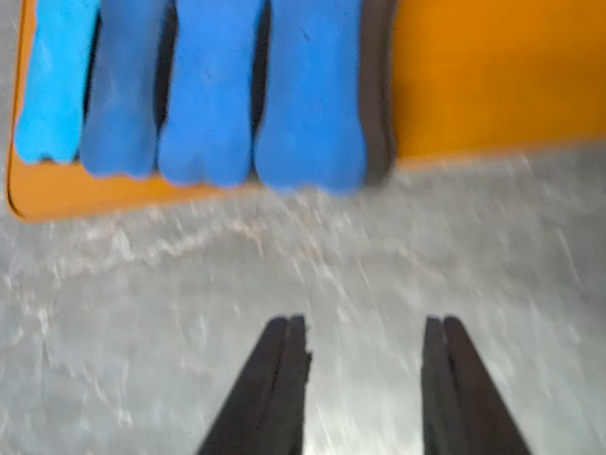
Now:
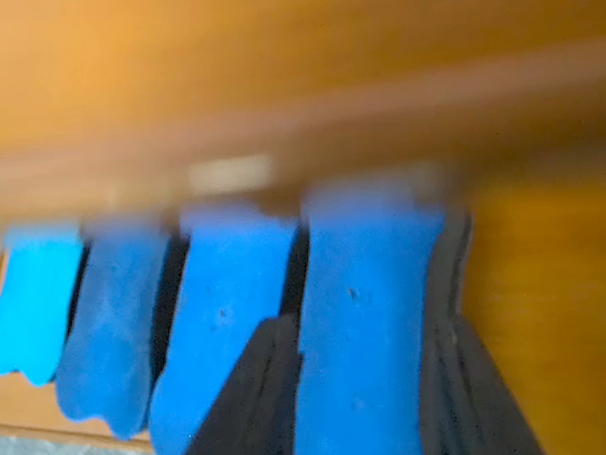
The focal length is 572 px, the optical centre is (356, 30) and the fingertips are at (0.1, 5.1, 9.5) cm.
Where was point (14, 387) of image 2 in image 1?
[45, 173]
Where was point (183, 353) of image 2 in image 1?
[180, 108]
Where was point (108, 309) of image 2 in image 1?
[116, 92]
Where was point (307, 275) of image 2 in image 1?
[271, 33]
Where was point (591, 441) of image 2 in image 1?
[483, 114]
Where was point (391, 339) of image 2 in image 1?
[336, 59]
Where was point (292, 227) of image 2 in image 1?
[258, 3]
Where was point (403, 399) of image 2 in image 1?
[346, 94]
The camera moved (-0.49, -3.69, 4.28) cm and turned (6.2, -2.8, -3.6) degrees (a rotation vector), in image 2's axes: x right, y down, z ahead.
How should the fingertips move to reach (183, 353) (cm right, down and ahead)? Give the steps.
In image 1: (180, 108)
Lens distortion: small
Corrected for the turn = (180, 108) rotated by (-6.2, 2.8, 3.6) degrees = (201, 160)
Disparity in y = 160 - 353 = -193 px
Pixels from centre = 160 - 30 = 130 px
Depth = (focal length * move down - pixels from centre * move ahead) / disparity = (572 * (-3.69) - 130 * 4.28) / (-193) = (-2110.68 - 556.4) / (-193) = -2667.08 / (-193) = 13.8 cm
Right of the camera: about -4.2 cm
Down from the camera: about 7.3 cm
From the fingertips = (right, down, depth) - fingertips = (-4.2, 7.3, 13.8) - (0.1, 5.1, 9.5) = (-4.3, 2.2, 4.3) cm
Is that point where the fingertips would close? no
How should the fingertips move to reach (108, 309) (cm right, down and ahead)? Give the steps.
In image 1: (116, 92)
Lens distortion: small
Corrected for the turn = (116, 92) rotated by (-6.2, 2.8, 3.6) degrees = (139, 139)
Disparity in y = 139 - 309 = -170 px
Pixels from centre = 139 - 30 = 109 px
Depth = (focal length * move down - pixels from centre * move ahead) / disparity = (572 * (-3.69) - 109 * 4.28) / (-170) = (-2110.68 - 466.52) / (-170) = -2577.2 / (-170) = 15.2 cm
Right of the camera: about -6.6 cm
Down from the camera: about 6.9 cm
From the fingertips = (right, down, depth) - fingertips = (-6.6, 6.9, 15.2) - (0.1, 5.1, 9.5) = (-6.7, 1.8, 5.7) cm
Is that point where the fingertips would close? no
